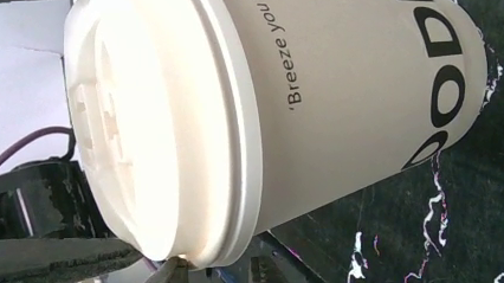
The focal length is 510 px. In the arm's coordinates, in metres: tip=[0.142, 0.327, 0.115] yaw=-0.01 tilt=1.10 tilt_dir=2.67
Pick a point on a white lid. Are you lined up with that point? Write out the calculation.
White lid: pixel (156, 70)
Where the gripper would land, going straight down: (456, 190)
Gap right in the picture: about 0.003 m
Gap up in the picture: about 0.058 m
Picture right, in the arm's axes = (cos(yaw), sin(yaw)) = (cos(-0.01), sin(-0.01)) = (1.000, -0.010)
Picture up, in the arm's axes = (-sin(yaw), cos(yaw)) = (0.010, 1.000)
Move = gap right * picture right + gap up * picture up = 0.003 * (1.000, -0.010) + 0.058 * (0.010, 1.000) = (0.004, 0.058) m
Target = tip + move = (0.142, 0.327) + (0.004, 0.058) = (0.146, 0.385) m
Length of the move = sqrt(0.004^2 + 0.058^2) = 0.058 m
Lined up (within 0.02 m)? 0.058 >= 0.02, so no
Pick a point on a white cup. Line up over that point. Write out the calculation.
White cup: pixel (269, 88)
Where the gripper would land, going straight down: (456, 190)
Gap right in the picture: about 0.015 m (measured parallel to the ground, though from here the point appears left of the landing spot)
Gap up in the picture: about 0.054 m
Picture right, in the arm's axes = (cos(yaw), sin(yaw)) = (cos(-0.01), sin(-0.01)) = (1.000, -0.010)
Picture up, in the arm's axes = (-sin(yaw), cos(yaw)) = (0.010, 1.000)
Move = gap right * picture right + gap up * picture up = 0.015 * (1.000, -0.010) + 0.054 * (0.010, 1.000) = (0.016, 0.054) m
Target = tip + move = (0.142, 0.327) + (0.016, 0.054) = (0.158, 0.381) m
Length of the move = sqrt(0.016^2 + 0.054^2) = 0.056 m
Lined up before the move (within 0.02 m)? 0.056 >= 0.02, so no
